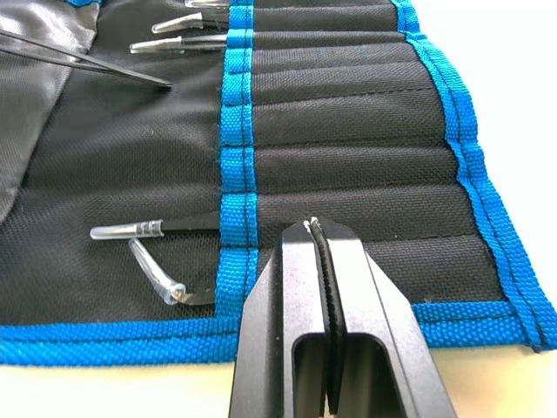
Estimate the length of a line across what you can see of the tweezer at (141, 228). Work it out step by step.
Physical span ≈ 4.2 cm
Edges: (90, 235), (218, 220)
Span in the image = √((218 - 90)² + (235 - 220)²) = 129 px
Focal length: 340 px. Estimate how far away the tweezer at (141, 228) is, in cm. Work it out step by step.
Depth = focal length × physical span / span in the image = 340 × 4.2 / 129 = 11.1 cm
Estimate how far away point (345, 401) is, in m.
0.064
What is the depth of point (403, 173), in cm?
11.3
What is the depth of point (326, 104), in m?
0.125
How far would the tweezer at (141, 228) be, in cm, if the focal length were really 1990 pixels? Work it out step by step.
Depth = focal length × physical span / span in the image = 1990 × 4.2 / 129 = 64.8 cm
